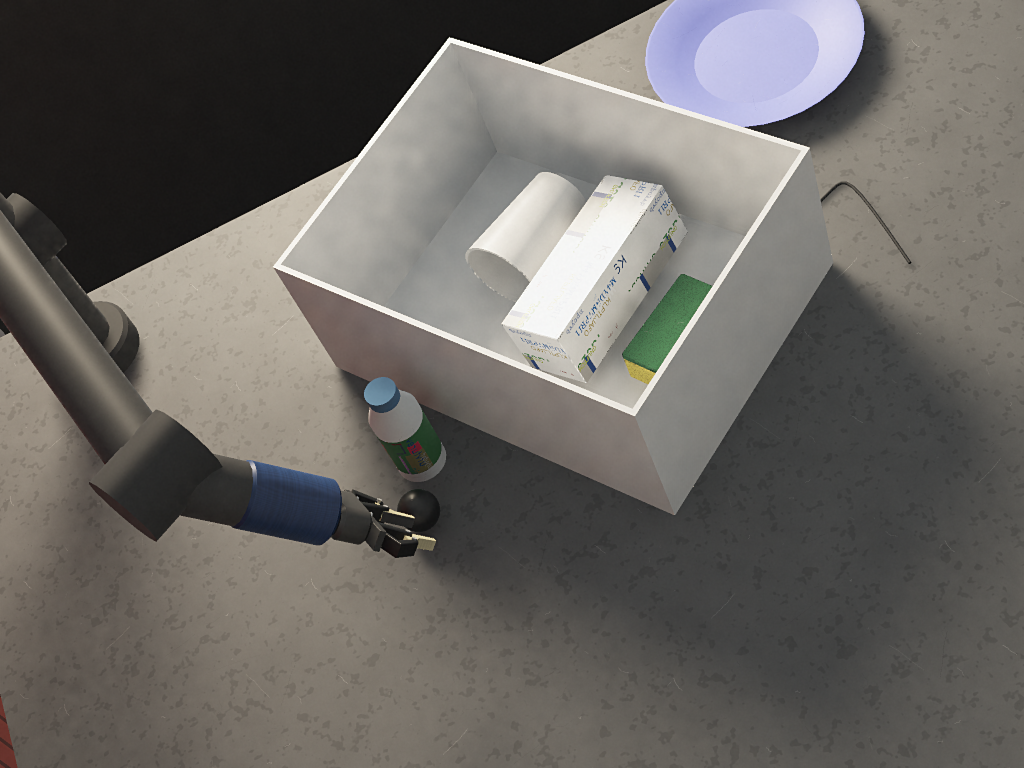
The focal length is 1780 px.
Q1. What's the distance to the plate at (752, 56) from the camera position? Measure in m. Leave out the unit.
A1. 1.9

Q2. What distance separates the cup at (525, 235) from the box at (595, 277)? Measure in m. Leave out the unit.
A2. 0.1

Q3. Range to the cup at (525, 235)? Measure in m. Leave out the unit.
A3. 1.7

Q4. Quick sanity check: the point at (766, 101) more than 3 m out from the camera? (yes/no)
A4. No

